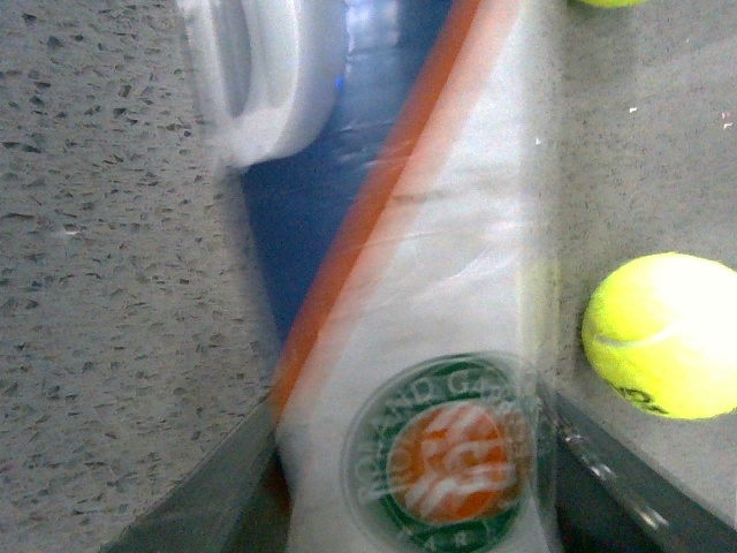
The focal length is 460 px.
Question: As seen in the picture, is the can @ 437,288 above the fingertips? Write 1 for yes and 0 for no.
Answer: 1

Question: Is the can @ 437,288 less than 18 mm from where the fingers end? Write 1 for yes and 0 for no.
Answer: 0

